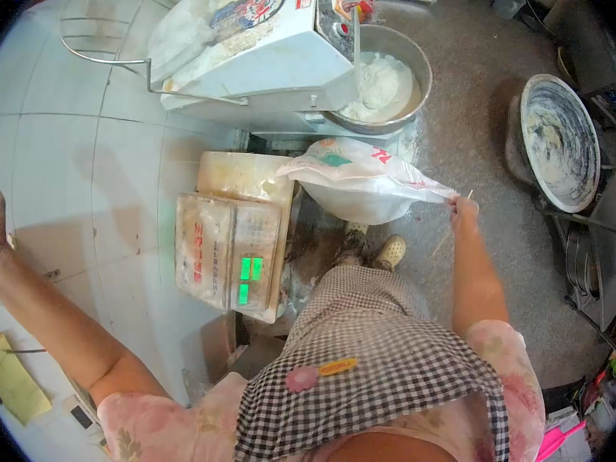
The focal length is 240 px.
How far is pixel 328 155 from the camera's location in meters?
0.703

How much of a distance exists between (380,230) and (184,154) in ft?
3.110

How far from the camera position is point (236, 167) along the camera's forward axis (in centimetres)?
70.4

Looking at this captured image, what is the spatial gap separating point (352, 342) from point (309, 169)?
404 mm

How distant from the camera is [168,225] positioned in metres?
0.733

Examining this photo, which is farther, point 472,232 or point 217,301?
point 217,301

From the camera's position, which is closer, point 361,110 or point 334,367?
point 334,367

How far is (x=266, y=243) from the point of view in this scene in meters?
0.649

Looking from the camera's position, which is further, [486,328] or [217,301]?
[217,301]

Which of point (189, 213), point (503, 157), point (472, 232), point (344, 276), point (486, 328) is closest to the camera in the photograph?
point (486, 328)

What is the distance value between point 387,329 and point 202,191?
725mm

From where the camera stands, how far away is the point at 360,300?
599mm

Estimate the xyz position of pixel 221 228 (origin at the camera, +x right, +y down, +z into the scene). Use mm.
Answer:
(-231, -8, 603)

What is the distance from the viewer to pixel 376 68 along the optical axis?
691mm

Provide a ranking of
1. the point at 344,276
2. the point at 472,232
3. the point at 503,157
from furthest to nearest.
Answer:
1. the point at 503,157
2. the point at 344,276
3. the point at 472,232

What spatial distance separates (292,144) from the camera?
1163 mm

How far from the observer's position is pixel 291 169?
0.553 metres

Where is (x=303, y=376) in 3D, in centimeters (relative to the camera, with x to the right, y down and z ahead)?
(-0.5, 15.2, 21.3)

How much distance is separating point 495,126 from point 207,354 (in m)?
1.843

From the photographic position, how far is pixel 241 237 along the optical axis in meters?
0.618

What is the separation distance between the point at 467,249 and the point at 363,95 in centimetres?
63.4

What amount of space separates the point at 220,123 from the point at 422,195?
0.786 metres

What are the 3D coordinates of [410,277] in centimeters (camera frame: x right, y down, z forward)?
(54.0, 24.4, 115.2)
